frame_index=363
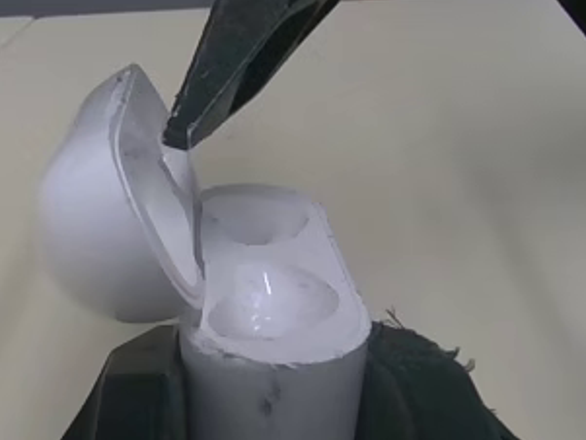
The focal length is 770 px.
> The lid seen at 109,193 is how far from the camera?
approximately 7.9 cm
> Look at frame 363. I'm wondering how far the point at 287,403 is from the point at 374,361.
approximately 1.0 cm
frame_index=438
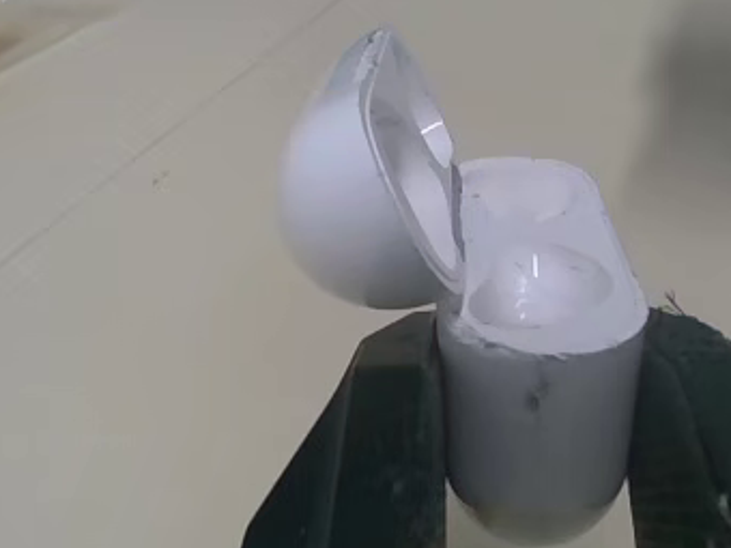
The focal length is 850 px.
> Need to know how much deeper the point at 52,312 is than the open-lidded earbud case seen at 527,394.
approximately 20.2 cm
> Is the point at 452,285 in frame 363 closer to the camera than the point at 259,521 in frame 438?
no
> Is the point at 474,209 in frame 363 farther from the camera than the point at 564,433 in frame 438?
yes
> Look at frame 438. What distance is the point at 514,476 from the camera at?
approximately 8.2 cm
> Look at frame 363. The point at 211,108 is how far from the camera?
approximately 9.0 cm
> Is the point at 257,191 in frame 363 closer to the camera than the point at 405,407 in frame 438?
no
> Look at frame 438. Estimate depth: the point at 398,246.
approximately 8.2 cm
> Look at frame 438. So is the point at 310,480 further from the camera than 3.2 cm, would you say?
yes
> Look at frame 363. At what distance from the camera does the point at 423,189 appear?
approximately 32.9 cm
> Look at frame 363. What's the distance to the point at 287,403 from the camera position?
approximately 7.7 cm
